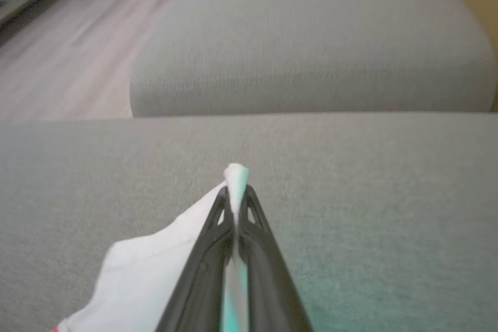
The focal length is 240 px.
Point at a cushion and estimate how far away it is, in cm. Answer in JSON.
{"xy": [269, 44], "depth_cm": 33.8}
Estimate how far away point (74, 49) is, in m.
1.361
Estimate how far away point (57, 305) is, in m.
0.147
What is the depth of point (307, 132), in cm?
21.1
